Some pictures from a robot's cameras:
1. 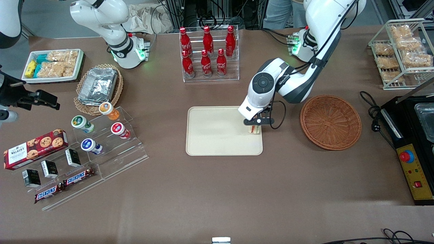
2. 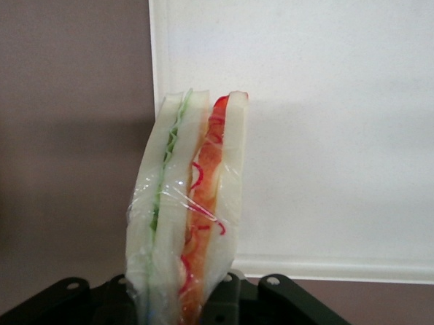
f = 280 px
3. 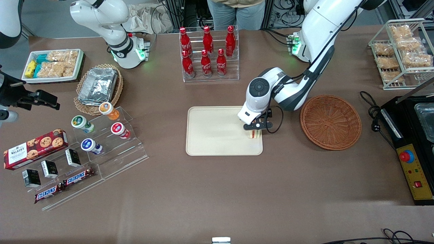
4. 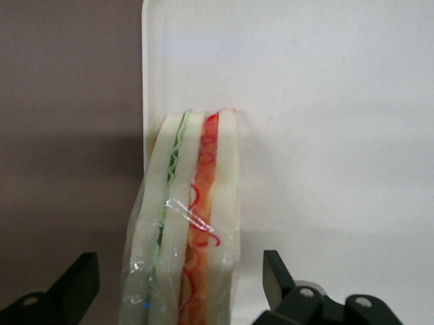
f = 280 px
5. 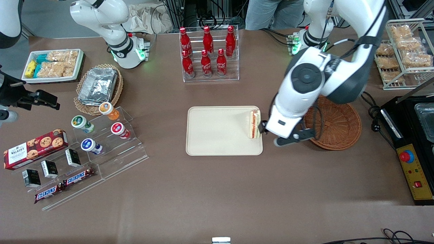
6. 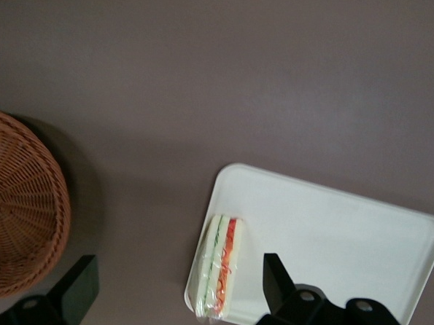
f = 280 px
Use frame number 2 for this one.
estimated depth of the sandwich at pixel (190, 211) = 0.113 m.
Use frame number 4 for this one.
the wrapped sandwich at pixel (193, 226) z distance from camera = 0.125 m.
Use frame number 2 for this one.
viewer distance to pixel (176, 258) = 0.106 m.
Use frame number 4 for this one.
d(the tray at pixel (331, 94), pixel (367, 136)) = 0.037 m.
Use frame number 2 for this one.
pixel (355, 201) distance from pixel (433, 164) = 0.069 m.
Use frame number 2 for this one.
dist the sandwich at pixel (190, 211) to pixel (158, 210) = 0.013 m.
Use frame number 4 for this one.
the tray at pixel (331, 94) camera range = 0.182 m.
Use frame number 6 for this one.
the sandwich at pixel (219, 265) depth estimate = 0.421 m.
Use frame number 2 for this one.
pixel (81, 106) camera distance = 0.239 m.
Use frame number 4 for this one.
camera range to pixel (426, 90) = 0.177 m.
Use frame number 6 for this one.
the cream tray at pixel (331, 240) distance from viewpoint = 0.454 m.
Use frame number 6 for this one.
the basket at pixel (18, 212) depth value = 0.443 m.
